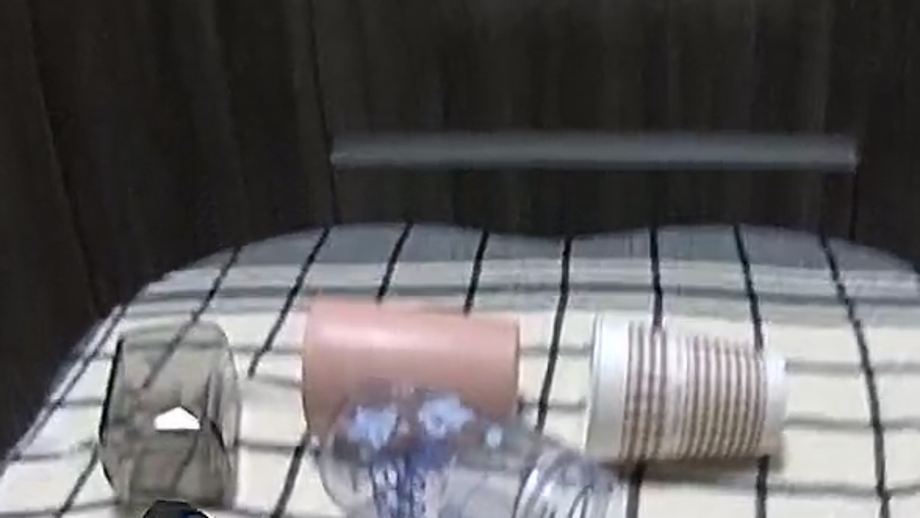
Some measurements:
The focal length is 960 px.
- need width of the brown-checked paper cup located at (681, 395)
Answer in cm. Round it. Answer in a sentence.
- The span of the brown-checked paper cup located at (681, 395) from edge to edge is 6 centimetres.
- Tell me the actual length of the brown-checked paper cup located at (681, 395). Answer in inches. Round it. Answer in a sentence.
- The longest measurement of the brown-checked paper cup located at (681, 395) is around 4 inches.
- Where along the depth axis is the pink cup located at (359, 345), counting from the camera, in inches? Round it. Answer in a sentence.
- Relative to the camera, the pink cup located at (359, 345) sits at a depth of 18 inches.
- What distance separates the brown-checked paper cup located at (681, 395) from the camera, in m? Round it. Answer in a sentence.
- The brown-checked paper cup located at (681, 395) appears at a camera distance of 0.45 metres.
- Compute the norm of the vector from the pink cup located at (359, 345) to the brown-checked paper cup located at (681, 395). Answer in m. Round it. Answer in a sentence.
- A string stretched from the pink cup located at (359, 345) to the brown-checked paper cup located at (681, 395) would measure 0.16 metres.
